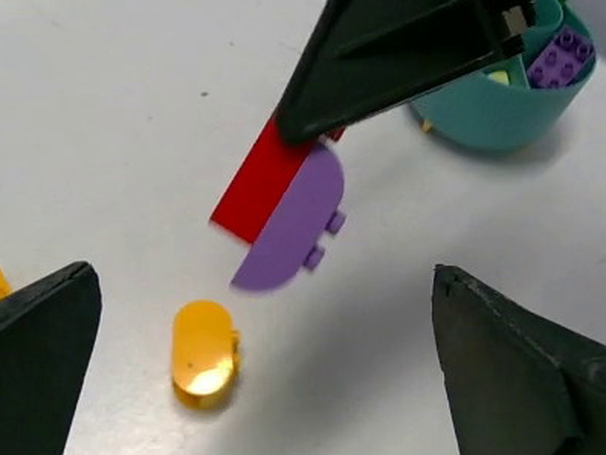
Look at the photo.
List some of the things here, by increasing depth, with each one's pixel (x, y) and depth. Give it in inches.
purple toy block: [287, 243], 8.6 in
yellow toy block: [206, 359], 14.7 in
purple toy block: [565, 58], 18.8 in

